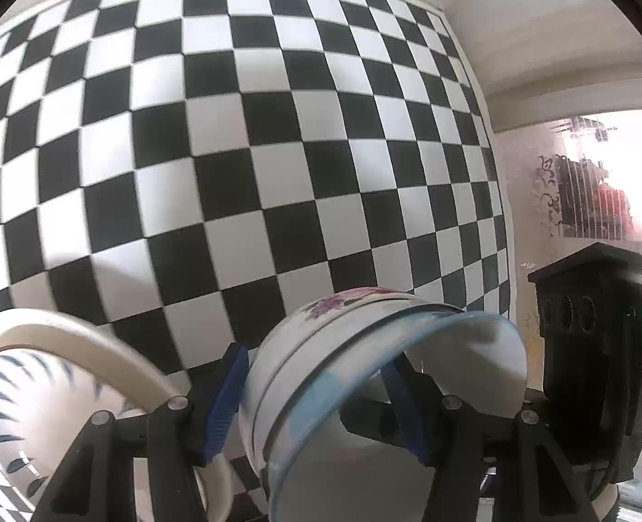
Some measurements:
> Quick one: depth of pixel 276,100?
~0.162 metres
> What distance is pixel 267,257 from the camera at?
~0.167 metres
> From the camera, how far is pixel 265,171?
~0.163 metres
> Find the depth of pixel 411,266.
~0.216 metres
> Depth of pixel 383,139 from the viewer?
~0.199 metres
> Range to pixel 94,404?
~0.114 metres
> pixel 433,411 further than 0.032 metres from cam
Yes
